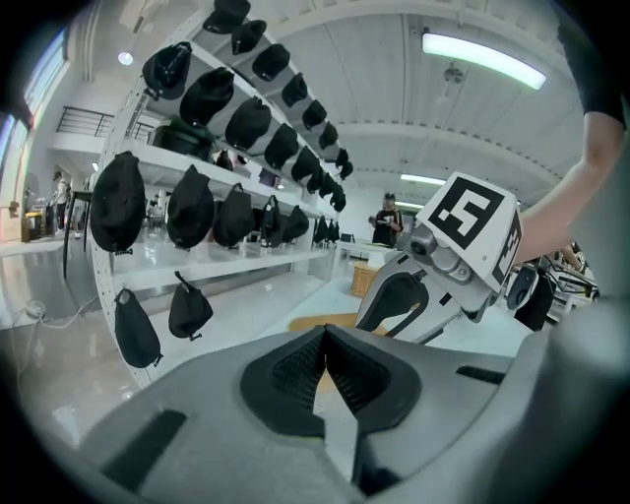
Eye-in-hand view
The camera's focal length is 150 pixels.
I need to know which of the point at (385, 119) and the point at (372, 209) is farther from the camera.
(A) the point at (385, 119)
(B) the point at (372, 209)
(B)
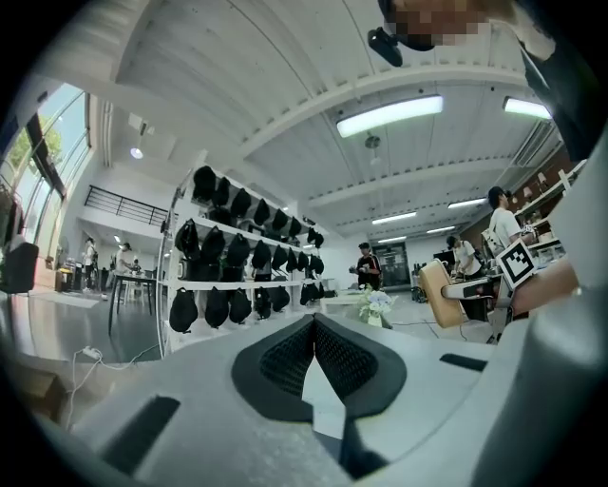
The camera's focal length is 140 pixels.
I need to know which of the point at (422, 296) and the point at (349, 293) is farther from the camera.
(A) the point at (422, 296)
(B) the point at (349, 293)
(A)
